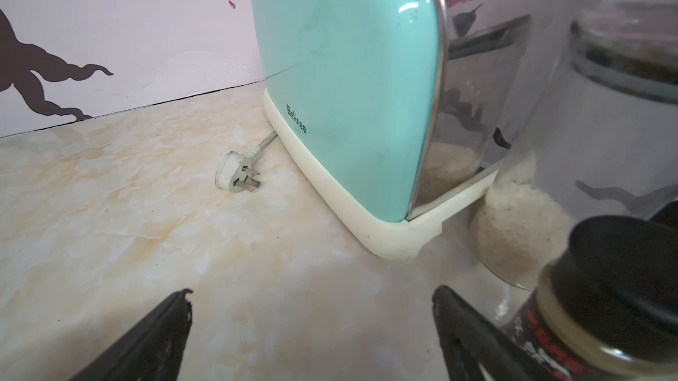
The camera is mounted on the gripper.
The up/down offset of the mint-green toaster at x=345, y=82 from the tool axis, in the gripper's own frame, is 6 centimeters up.
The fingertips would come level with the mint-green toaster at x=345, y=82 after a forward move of 10 centimeters.
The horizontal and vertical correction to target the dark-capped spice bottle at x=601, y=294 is 10 centimeters right and 1 centimeter up.
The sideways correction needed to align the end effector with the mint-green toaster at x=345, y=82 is 2 centimeters right.
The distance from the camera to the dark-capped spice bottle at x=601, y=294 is 9 centimeters.
